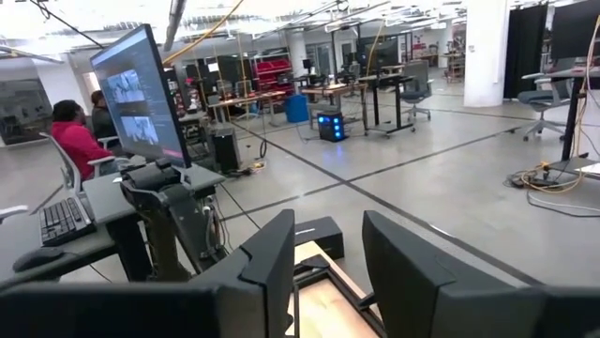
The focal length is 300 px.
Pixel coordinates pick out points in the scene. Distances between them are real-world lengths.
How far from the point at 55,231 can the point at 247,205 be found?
2.360m

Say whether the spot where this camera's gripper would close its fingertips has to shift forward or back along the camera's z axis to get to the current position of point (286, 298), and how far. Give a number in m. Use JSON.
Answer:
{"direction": "back", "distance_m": 0.023}

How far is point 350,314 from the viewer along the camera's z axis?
2.190 ft

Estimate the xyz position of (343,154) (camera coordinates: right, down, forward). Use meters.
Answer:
(0.659, -0.250, 4.625)

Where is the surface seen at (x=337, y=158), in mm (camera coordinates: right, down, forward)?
(556, -187, 4479)

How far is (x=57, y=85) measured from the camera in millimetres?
4835

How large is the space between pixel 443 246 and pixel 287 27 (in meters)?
5.027

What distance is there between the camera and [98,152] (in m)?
2.902

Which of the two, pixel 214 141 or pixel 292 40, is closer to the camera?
pixel 214 141

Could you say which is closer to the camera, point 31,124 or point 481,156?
point 481,156

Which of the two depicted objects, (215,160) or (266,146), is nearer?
(215,160)

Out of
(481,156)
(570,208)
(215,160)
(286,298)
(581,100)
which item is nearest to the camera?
(286,298)

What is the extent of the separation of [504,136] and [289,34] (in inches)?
162.55

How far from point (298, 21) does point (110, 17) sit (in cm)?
313.8

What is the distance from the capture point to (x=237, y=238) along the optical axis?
2.762m

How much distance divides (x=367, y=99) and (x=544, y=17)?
10.096 feet

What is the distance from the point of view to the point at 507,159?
3.622m

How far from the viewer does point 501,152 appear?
152.26 inches

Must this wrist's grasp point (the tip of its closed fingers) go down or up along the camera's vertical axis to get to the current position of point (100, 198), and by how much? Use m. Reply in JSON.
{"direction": "down", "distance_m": 0.088}

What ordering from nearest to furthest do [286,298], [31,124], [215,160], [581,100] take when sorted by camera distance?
[286,298], [581,100], [215,160], [31,124]

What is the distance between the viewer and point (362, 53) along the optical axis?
5.108m

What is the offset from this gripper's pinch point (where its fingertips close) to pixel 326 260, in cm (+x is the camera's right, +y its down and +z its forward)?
(6.1, 22.3, 71.3)

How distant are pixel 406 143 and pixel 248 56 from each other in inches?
131.83

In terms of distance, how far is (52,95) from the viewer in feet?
15.926

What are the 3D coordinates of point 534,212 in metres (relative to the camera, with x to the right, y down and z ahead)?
(1.975, 0.350, 2.541)

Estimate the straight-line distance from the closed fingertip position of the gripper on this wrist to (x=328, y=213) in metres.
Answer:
2.901

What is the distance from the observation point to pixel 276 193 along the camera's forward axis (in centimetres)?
356.1
